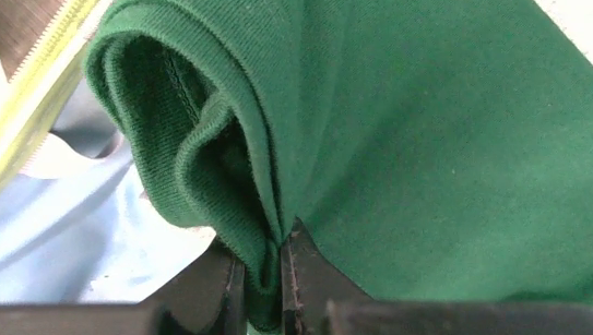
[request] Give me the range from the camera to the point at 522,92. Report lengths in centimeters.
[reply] That's 20.9 centimeters.
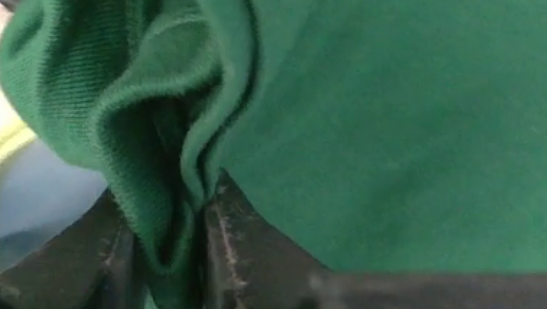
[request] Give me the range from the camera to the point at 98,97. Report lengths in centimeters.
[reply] That's 10.3 centimeters.
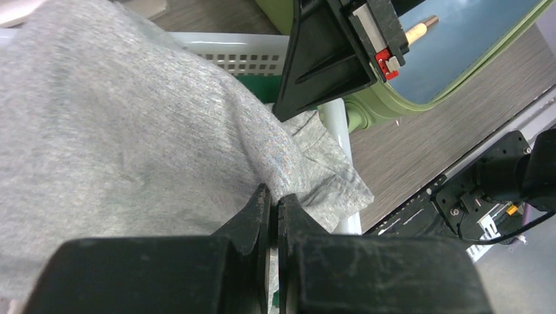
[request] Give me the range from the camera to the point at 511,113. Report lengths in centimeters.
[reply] That's 45.6 centimeters.
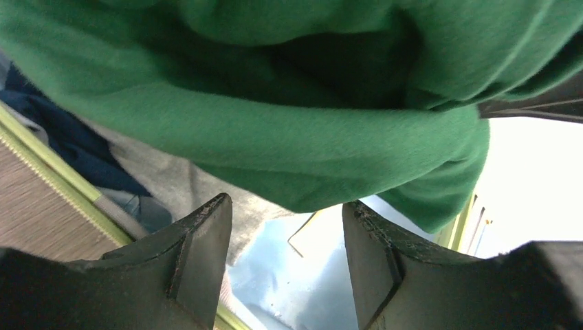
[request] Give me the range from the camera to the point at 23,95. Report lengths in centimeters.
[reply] That's 16.3 centimeters.
